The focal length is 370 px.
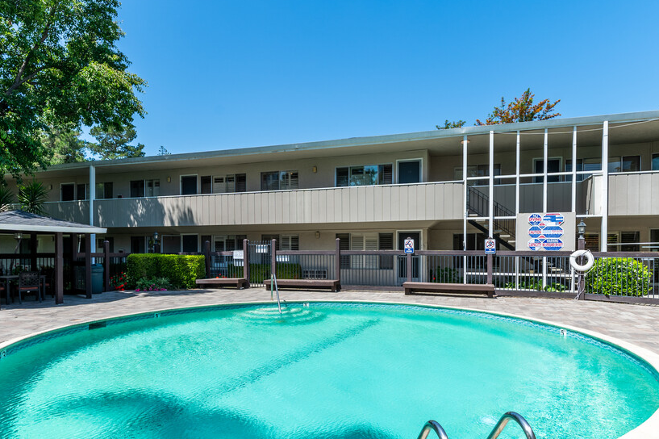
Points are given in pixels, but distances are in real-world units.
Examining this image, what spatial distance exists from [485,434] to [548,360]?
3065 mm

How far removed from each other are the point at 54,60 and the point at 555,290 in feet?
66.1

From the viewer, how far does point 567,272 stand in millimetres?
13068

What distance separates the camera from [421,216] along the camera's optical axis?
14724 mm

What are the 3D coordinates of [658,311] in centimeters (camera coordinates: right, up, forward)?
(807, -230, 909)

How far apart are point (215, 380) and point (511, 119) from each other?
1102 inches

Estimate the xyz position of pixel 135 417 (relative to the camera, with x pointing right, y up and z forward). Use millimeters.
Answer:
(-2222, -2271, 4072)

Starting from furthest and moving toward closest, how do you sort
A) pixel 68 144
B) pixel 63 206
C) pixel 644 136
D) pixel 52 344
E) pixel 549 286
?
1. pixel 68 144
2. pixel 63 206
3. pixel 644 136
4. pixel 549 286
5. pixel 52 344

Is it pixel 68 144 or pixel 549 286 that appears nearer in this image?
pixel 549 286

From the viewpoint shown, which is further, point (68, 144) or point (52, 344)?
point (68, 144)

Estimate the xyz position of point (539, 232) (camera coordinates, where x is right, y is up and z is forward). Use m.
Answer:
(7.20, -0.48, 12.90)

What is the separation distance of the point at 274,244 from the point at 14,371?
9.30 m

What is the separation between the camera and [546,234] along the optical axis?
1281cm

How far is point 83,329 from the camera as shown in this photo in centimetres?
781

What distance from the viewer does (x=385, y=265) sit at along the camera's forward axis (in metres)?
16.6

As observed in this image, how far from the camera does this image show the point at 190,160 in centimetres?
1761

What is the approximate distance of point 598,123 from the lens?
13.2 m

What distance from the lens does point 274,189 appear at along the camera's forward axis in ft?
61.8

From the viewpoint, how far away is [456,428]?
4013mm

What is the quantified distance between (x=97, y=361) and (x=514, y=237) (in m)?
14.9

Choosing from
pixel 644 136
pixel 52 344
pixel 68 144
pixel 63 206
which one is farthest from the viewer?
pixel 68 144

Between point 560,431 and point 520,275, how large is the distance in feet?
31.7

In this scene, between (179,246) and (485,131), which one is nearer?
(485,131)
